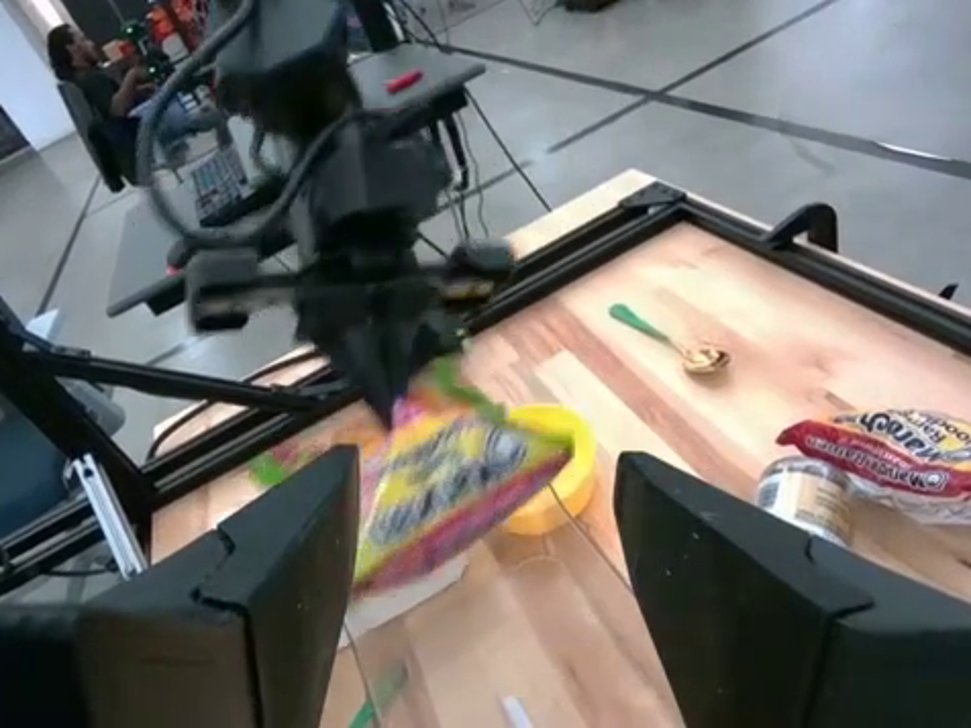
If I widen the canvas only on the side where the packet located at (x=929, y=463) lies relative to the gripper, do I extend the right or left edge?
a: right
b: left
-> a
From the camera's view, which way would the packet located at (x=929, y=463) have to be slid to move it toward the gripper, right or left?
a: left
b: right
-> a
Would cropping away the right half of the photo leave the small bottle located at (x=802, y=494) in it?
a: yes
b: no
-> b
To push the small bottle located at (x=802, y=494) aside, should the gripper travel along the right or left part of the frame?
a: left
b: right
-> b
